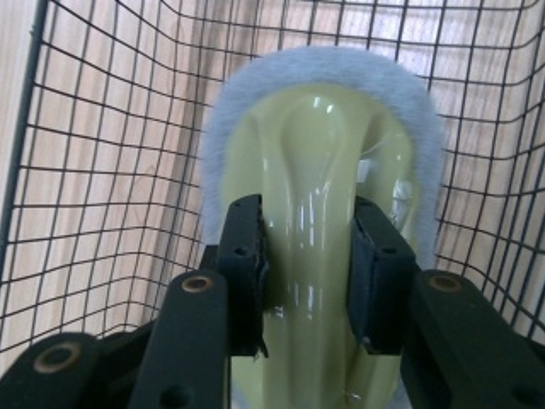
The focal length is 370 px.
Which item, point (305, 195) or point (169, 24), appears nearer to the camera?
point (305, 195)

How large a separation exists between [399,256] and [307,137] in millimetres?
35

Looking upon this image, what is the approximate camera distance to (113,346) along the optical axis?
6.3 centimetres

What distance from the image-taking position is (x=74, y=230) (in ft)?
0.69

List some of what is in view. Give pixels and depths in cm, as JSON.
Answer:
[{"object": "brush", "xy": [317, 212], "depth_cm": 8.7}, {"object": "basket", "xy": [114, 128], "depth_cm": 19.5}]

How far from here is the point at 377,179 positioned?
10.5cm

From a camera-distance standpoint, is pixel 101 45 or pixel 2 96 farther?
pixel 2 96

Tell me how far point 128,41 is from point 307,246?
0.17 metres

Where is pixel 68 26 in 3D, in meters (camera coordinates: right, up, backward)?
(-0.118, 0.103, -0.210)

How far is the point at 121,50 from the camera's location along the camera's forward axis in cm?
19.5

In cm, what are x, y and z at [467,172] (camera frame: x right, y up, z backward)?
(7.4, 1.2, -14.1)

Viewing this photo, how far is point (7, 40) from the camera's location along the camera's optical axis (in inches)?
9.02

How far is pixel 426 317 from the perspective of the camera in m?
0.07

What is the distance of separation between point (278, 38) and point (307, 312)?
0.13 metres

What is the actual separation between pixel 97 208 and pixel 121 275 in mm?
40

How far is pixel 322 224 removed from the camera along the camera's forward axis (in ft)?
0.28

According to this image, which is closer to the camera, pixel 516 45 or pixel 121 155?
pixel 516 45

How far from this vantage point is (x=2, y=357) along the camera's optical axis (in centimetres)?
24.1
